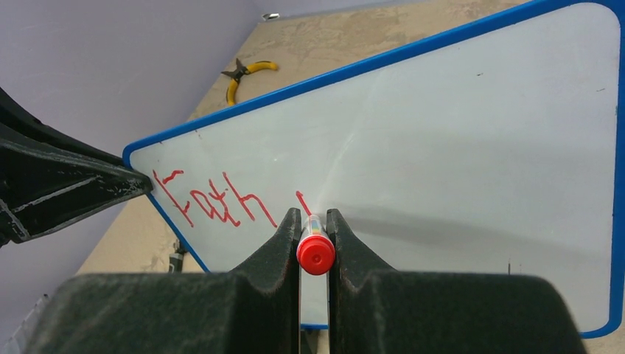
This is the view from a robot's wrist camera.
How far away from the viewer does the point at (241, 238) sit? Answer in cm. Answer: The point at (241, 238) sits about 25.0 cm away.
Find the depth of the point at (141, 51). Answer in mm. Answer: 582 mm or so.
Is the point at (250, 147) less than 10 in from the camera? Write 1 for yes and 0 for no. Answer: 1
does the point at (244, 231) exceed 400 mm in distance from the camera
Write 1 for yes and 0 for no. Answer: 0
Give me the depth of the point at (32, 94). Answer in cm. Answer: The camera is 48.2 cm from the point at (32, 94).
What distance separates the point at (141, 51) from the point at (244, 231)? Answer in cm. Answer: It comes to 51.3 cm.
